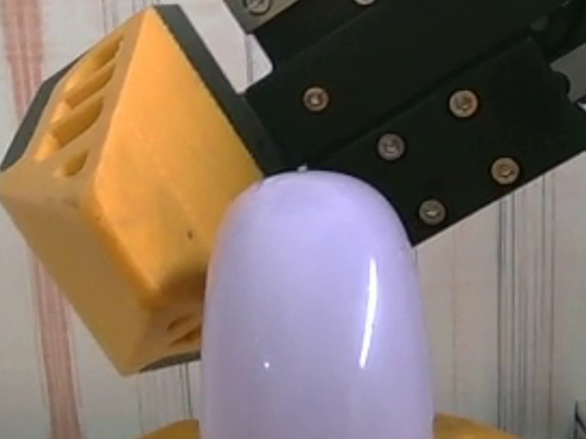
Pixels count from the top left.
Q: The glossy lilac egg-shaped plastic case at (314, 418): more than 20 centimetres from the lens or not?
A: no
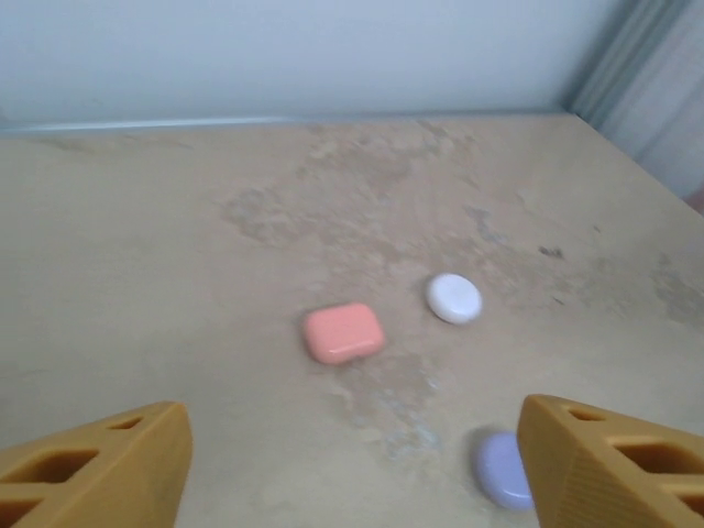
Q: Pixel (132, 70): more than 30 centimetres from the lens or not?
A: yes
